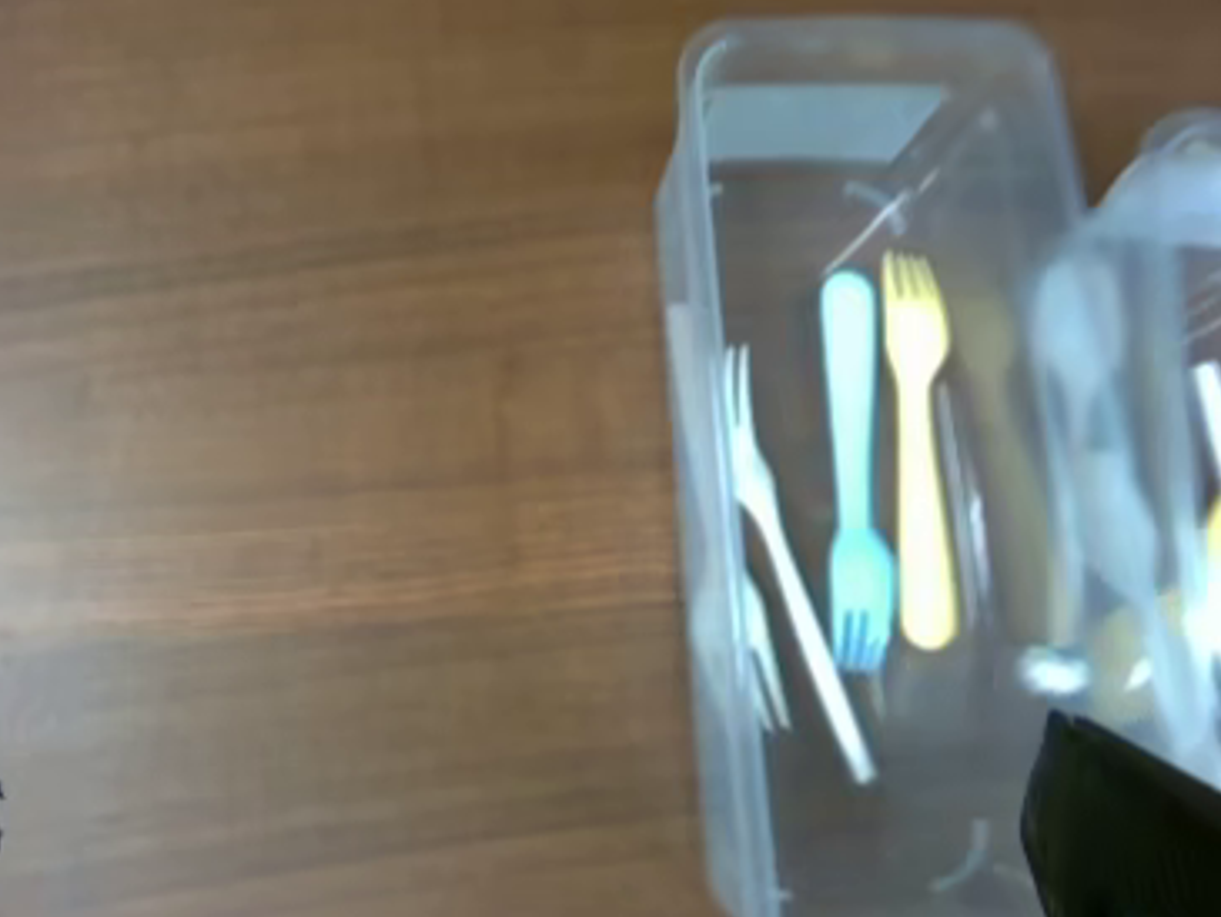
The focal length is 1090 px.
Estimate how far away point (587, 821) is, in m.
0.40
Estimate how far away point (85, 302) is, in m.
0.43
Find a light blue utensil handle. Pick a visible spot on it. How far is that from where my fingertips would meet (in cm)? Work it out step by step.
Where the fingertips would meet: pixel (501, 769), depth: about 9.5 cm
Light blue utensil handle: pixel (851, 296), depth: about 45.2 cm
Forward = object depth - fingertip depth = 45.2 - 9.5 = 35.7 cm
Right of the fingertips: about 14.2 cm
Down from the fingertips: about -7.1 cm
Total distance = sqrt(forward^2 + right^2 + down^2) = sqrt(35.7^2 + 14.2^2 + (-7.1)^2) = 39.1 cm
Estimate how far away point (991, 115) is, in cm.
40.1
